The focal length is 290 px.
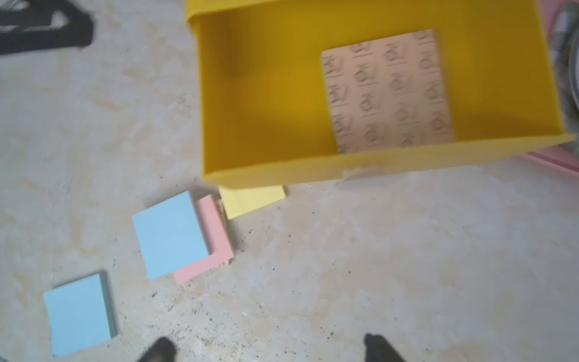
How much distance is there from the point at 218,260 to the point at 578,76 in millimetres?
440

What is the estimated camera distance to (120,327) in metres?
0.35

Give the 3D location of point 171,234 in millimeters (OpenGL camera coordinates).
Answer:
(-140, -59, -332)

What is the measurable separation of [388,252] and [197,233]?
0.737 ft

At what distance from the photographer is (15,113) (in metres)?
0.40

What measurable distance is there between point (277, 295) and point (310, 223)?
90 mm

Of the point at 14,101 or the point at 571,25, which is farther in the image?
the point at 14,101

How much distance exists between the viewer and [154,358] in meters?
0.08

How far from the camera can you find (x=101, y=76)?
1.304 ft

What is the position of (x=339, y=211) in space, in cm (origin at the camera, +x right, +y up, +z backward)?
(5.9, -3.5, -35.6)

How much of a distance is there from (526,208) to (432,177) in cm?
10.5

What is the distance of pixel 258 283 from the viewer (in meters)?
0.35

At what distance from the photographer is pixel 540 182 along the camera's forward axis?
0.35 m

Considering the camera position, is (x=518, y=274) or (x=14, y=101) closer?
(x=518, y=274)

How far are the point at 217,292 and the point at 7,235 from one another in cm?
30.9

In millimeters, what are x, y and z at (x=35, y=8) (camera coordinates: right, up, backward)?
(-140, 88, -148)

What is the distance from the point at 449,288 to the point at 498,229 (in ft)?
0.28

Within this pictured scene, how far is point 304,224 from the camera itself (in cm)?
35.7

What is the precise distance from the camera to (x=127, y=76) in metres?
0.40

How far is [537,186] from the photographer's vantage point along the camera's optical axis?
13.73 inches
